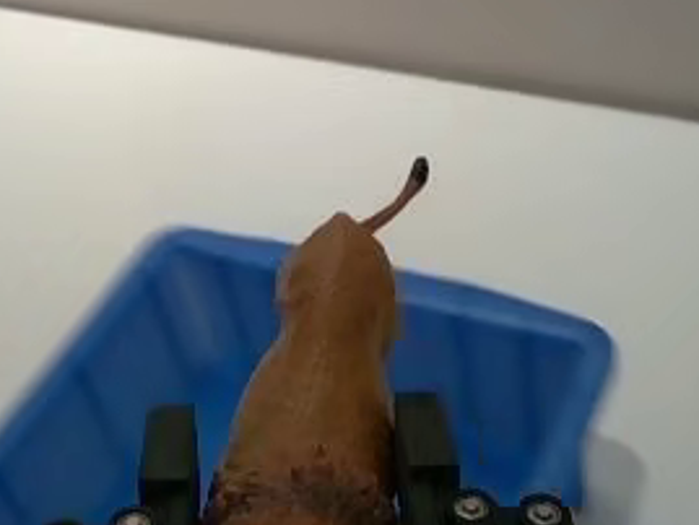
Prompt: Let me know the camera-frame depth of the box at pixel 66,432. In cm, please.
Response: 35.7

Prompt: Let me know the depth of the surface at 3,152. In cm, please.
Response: 57.3

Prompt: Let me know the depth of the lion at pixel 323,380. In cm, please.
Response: 16.7

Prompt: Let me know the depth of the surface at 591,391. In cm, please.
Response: 31.6

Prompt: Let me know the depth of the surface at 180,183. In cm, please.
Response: 53.2

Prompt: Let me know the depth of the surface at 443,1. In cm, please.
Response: 53.5

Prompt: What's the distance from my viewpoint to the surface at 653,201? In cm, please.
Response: 46.9

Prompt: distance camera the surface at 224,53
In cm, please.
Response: 61.0

